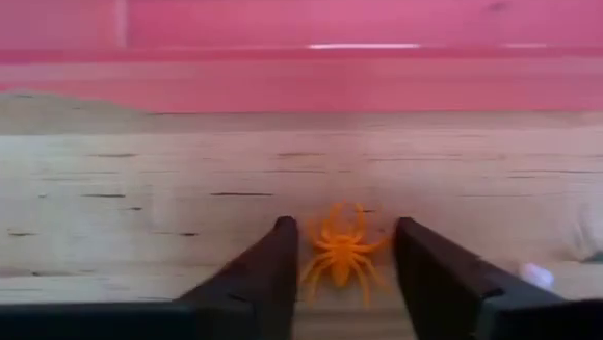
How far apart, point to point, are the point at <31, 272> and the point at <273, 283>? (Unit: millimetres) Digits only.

85

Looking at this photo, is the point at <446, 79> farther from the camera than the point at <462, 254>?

yes

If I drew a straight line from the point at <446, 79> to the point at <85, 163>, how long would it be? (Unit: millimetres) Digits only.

112

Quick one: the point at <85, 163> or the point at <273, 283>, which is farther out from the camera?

point at <85, 163>

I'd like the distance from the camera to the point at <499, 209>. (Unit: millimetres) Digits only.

99

